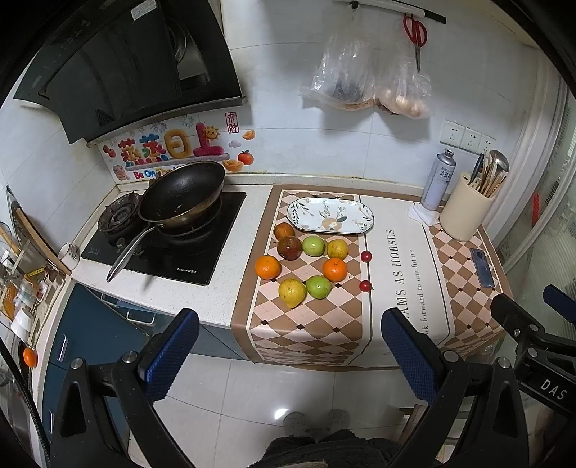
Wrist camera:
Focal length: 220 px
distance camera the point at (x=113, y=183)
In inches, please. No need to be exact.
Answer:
Looks like 35 inches.
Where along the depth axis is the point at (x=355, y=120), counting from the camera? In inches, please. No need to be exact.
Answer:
24 inches from the camera.
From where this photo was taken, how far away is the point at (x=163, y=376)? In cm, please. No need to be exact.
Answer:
The camera is 7 centimeters from the point at (x=163, y=376).
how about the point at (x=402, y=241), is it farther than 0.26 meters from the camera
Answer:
yes
